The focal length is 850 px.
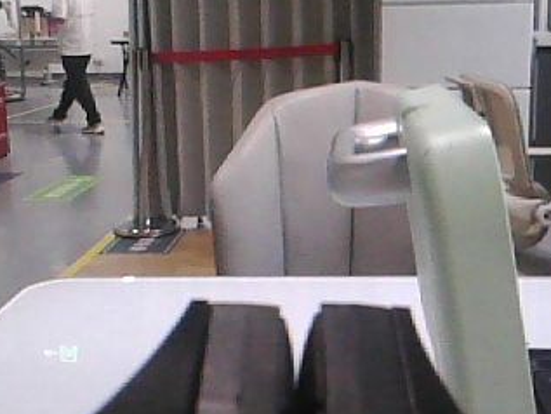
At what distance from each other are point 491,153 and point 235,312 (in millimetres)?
237

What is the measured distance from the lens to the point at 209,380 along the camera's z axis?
9.6 cm

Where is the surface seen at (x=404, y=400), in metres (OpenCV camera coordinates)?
(0.014, 0.021, 0.093)

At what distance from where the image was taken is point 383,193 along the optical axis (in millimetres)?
378

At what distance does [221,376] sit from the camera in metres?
0.097

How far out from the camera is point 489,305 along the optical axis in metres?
0.327

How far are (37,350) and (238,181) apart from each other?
0.698 meters

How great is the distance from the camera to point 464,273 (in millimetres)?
326

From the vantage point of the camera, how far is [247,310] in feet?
0.368

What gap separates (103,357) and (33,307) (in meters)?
0.165

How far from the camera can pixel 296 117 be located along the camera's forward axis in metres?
1.490

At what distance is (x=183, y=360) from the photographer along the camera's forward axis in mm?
100

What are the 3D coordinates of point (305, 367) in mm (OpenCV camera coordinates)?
(4, 19, 104)

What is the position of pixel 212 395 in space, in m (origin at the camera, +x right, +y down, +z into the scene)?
(-0.007, 0.020, 0.094)

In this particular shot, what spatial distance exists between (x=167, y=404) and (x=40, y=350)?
0.708 m

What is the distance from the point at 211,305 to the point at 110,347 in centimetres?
67.6

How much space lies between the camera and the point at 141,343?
30.39 inches
